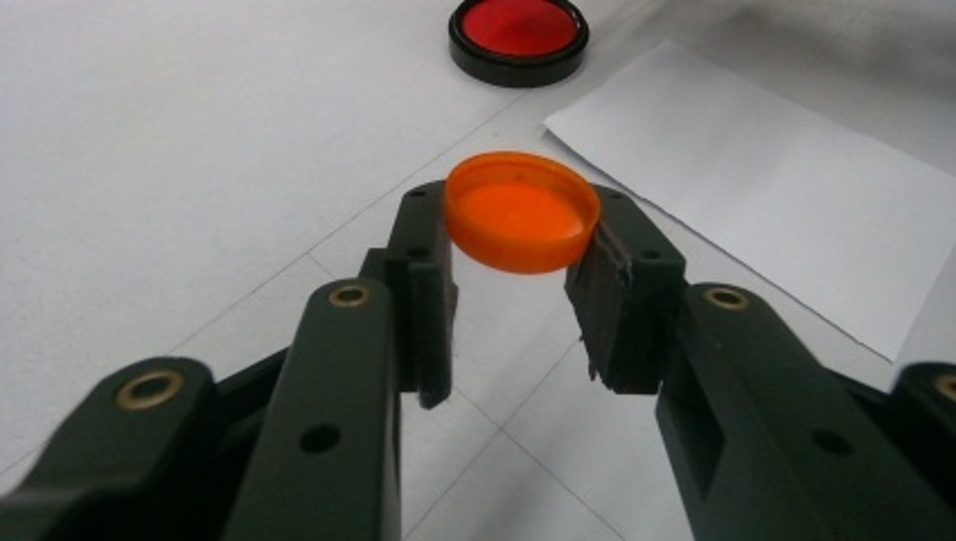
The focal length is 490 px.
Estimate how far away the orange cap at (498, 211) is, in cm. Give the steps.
Real span ≈ 3.2 cm
Opposite edges: (445, 211), (598, 211)
Span in the image = 598 - 445 = 153 px
Depth = focal length · real span / span in the image = 490 · 3.2 / 153 = 10.2 cm
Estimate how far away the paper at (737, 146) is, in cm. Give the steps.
Real span ≈ 15.0 cm
Opposite edges: (624, 72), (934, 277)
Span in the image = √((934 - 624)² + (277 - 72)²) = 372 px
Depth = focal length · real span / span in the image = 490 · 15.0 / 372 = 19.8 cm
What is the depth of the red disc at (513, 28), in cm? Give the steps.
Real span ≈ 5.5 cm
Opposite edges: (463, 28), (576, 28)
Span in the image = 576 - 463 = 113 px
Depth = focal length · real span / span in the image = 490 · 5.5 / 113 = 23.8 cm
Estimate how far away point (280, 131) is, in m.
0.21
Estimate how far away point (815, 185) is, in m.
0.20
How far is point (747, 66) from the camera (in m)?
0.25
